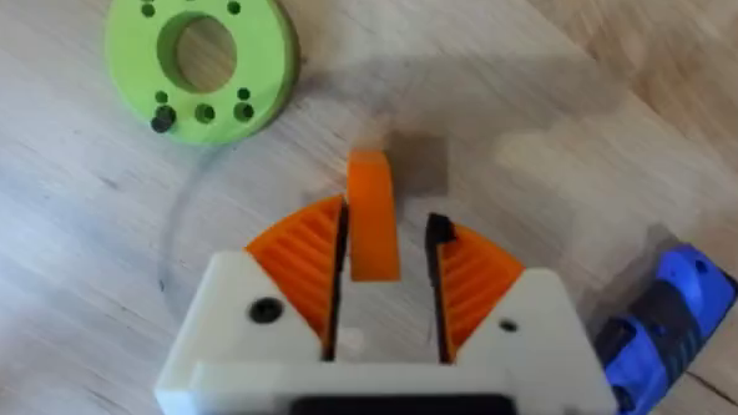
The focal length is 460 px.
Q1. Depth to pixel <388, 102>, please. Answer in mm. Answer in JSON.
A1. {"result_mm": 244}

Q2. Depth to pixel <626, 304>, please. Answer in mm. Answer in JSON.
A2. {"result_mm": 276}

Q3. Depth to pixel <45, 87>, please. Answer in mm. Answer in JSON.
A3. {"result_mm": 241}

